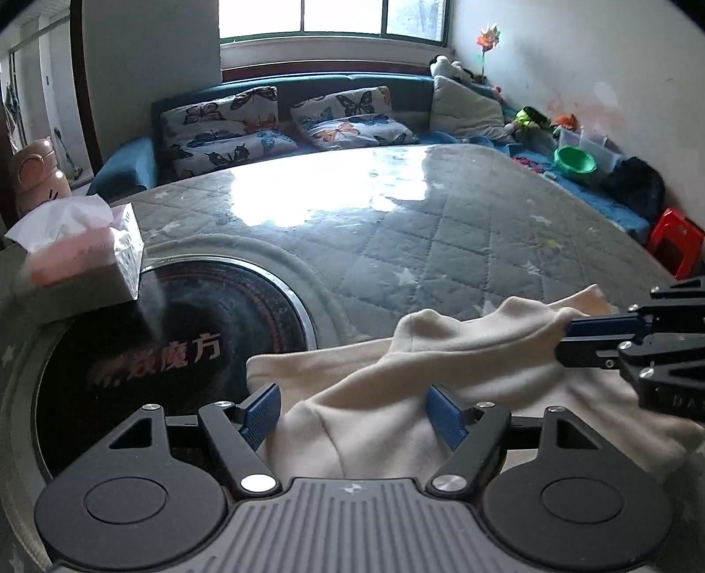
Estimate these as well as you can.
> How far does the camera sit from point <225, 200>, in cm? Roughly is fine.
Estimated at 35 centimetres.
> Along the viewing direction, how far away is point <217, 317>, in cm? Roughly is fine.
Its depth is about 22 centimetres.
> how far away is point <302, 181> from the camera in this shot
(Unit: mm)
The camera is 381 millimetres from point <302, 181>.
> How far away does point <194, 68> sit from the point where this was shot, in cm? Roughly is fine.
Approximately 120 centimetres.
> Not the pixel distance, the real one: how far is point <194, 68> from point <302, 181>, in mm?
The distance is about 1581 millimetres.
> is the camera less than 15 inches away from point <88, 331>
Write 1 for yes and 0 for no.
1
